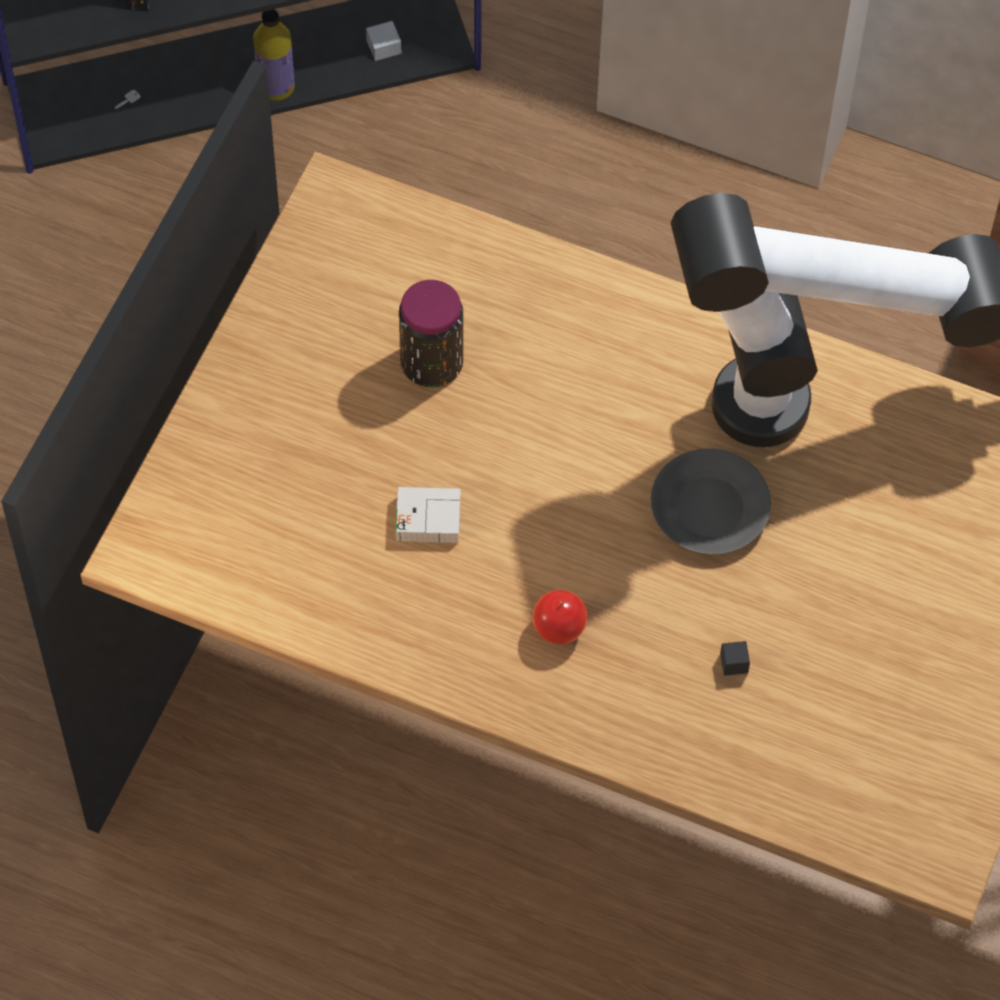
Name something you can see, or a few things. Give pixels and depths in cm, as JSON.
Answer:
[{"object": "jar", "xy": [431, 333], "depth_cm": 418.8}, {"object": "plate", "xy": [710, 501], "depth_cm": 422.3}]

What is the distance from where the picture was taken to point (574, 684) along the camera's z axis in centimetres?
409.5

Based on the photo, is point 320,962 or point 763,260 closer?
point 763,260

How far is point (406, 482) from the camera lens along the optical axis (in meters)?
4.24

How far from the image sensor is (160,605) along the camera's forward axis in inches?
163.23

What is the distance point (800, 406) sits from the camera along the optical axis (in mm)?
4259

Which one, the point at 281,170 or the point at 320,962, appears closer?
the point at 320,962

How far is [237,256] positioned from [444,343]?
1.619ft

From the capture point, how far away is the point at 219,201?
4.40m

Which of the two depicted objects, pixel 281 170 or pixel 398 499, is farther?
pixel 281 170

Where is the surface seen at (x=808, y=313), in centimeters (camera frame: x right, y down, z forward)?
(52.7, -31.9, 544.6)

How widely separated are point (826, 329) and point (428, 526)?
1.45m

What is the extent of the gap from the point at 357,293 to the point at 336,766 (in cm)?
95.9

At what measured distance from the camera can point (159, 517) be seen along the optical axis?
4.21m

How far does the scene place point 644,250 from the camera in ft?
18.06

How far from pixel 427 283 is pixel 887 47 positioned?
1485 mm

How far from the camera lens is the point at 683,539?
13.717 feet

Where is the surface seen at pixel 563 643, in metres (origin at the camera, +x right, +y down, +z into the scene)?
(0.082, 0.184, 4.097)
